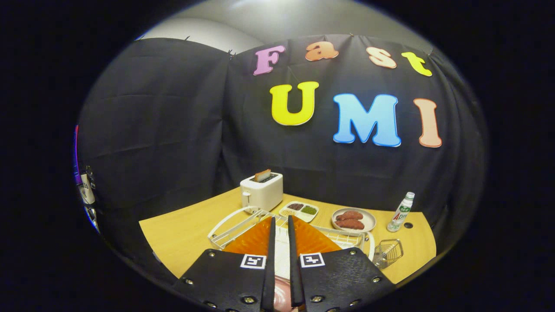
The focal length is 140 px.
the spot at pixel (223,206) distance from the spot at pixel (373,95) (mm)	1025
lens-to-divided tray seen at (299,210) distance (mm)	612
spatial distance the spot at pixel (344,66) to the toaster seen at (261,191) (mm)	930
